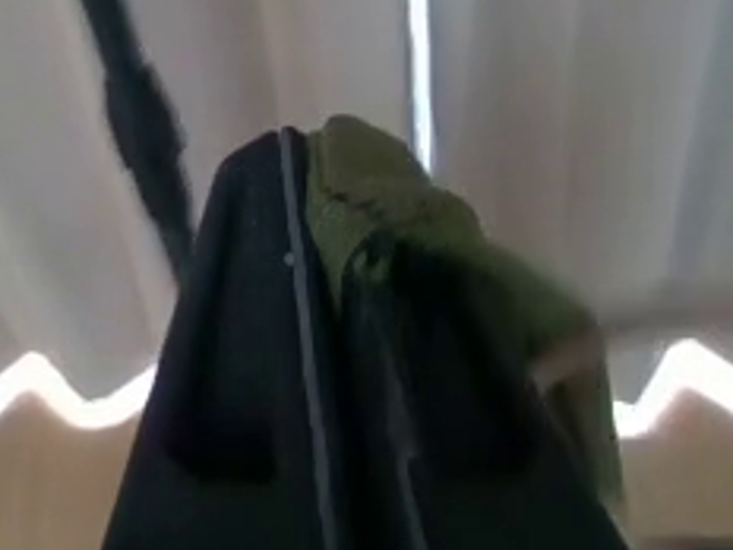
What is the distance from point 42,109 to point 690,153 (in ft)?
1.75

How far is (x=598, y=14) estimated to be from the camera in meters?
0.77

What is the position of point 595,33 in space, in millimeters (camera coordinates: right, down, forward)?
(166, -181, 780)

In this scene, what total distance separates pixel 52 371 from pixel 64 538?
201 mm

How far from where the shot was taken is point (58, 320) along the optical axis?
111.8 cm

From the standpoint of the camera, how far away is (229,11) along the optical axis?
30.39 inches

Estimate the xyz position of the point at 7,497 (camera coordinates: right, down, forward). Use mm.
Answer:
(-443, 274, 1244)

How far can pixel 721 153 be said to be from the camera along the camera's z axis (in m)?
0.88

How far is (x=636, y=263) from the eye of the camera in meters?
1.01

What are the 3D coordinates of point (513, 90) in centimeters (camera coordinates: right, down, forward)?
(11.3, -14.7, 82.5)

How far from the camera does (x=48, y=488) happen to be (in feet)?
4.09

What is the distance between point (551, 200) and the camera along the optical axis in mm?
953

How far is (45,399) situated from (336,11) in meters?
0.76

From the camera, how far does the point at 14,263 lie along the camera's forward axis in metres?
1.02

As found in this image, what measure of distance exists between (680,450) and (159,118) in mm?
909

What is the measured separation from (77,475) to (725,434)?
0.75 metres

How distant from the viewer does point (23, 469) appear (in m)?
1.26

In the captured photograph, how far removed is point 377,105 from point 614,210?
0.25 metres
